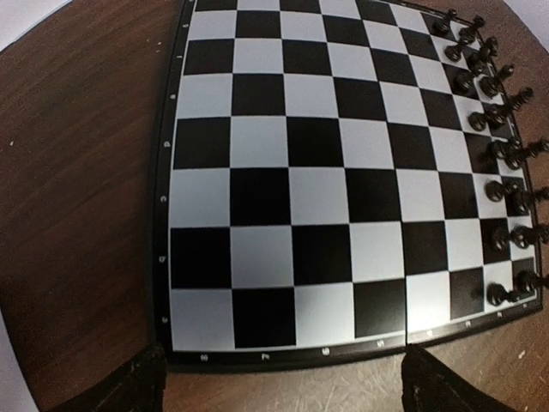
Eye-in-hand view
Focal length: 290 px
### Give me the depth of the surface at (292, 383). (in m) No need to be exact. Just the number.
0.15

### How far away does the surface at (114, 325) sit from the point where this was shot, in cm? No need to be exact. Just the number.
14

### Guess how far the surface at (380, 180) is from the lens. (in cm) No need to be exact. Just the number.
16

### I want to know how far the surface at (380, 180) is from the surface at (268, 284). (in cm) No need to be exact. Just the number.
9

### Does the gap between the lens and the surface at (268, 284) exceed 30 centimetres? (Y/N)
N

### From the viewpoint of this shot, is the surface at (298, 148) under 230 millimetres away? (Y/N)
Y

